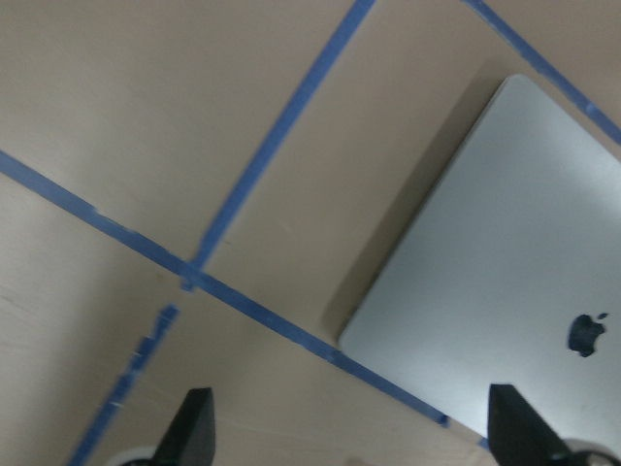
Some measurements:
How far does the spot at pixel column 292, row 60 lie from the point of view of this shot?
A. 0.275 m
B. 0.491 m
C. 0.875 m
A.
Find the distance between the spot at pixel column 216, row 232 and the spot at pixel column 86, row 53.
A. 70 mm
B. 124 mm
B.
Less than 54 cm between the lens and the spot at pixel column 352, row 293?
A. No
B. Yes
B.
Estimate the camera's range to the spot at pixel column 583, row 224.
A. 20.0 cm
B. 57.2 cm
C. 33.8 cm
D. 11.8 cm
C.
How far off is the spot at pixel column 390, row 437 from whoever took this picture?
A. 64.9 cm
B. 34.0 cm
B.
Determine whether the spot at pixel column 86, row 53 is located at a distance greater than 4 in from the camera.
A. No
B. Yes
B.
